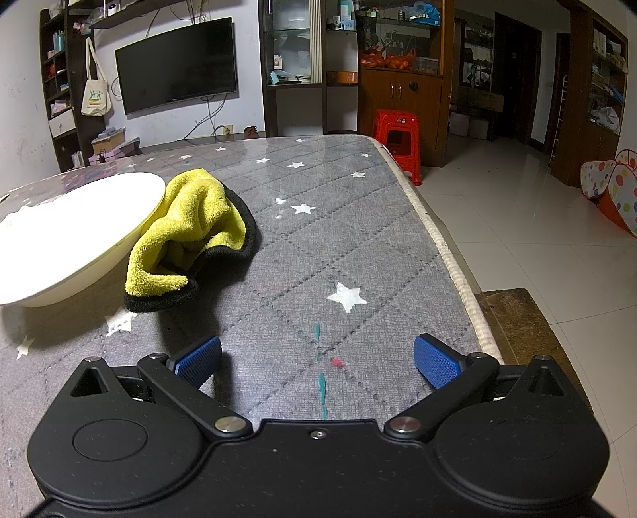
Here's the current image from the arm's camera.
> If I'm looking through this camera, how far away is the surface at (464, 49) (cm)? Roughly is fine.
285
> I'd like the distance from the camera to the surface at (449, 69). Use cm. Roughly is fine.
189
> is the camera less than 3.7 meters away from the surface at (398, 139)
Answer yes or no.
Yes.
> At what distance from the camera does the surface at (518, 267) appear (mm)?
1284
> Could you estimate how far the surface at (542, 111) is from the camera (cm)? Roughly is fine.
300
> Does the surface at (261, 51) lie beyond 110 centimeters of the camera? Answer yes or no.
Yes.
